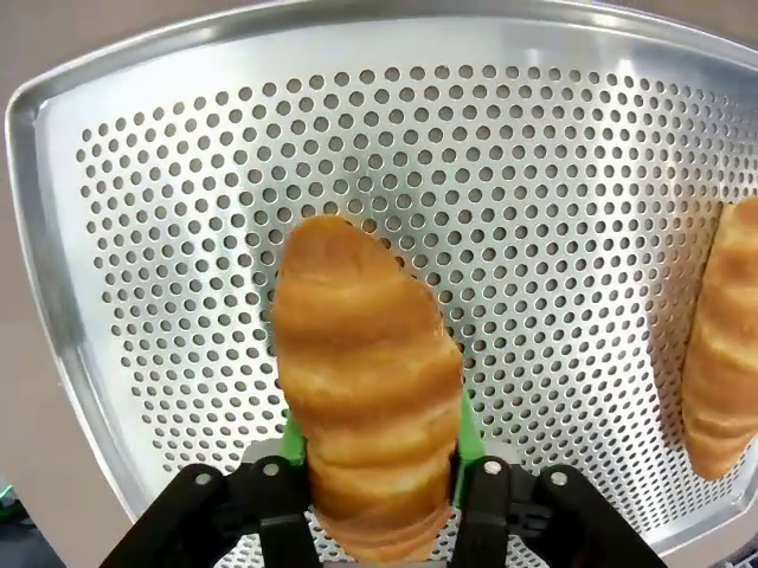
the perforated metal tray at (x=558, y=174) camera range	5.5 in
